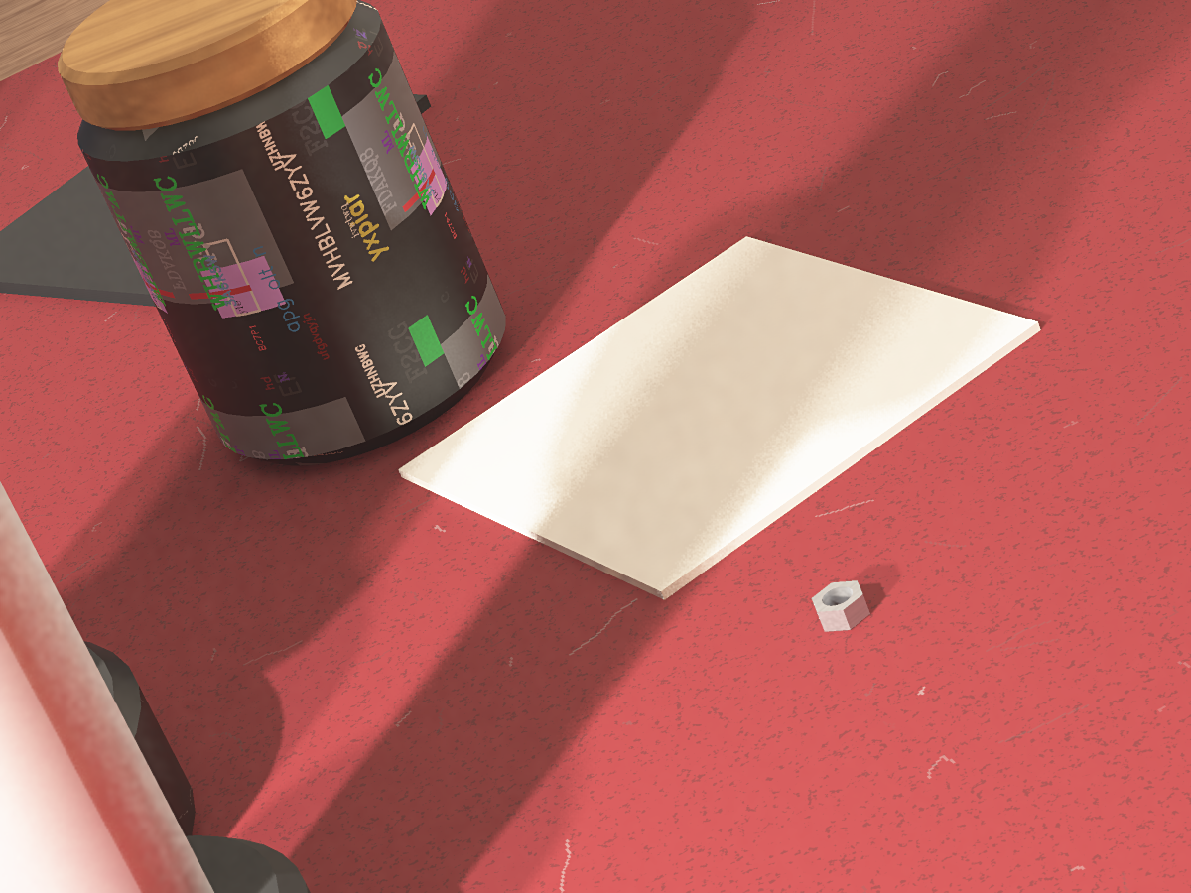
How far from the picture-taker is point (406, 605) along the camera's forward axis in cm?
69.5

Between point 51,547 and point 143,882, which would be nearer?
point 143,882

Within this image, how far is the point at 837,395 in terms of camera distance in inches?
27.66

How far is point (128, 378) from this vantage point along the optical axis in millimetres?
850

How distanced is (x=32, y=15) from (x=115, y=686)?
9.731 feet

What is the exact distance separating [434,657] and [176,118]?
14.1 cm

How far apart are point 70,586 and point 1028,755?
10.88 inches

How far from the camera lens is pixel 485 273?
77.8 centimetres

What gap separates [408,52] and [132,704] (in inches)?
15.55

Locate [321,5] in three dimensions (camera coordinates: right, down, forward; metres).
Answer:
(-0.062, -0.100, 0.725)

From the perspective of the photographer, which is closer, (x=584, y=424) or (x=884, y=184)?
(x=584, y=424)

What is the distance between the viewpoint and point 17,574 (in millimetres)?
510

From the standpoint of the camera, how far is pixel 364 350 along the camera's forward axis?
2.448ft

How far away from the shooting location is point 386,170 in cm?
73.9

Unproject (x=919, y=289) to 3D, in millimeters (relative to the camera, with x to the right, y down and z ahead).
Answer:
(74, -36, 731)

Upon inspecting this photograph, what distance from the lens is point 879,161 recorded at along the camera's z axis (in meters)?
0.80

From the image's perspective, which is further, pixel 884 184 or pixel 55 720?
pixel 884 184
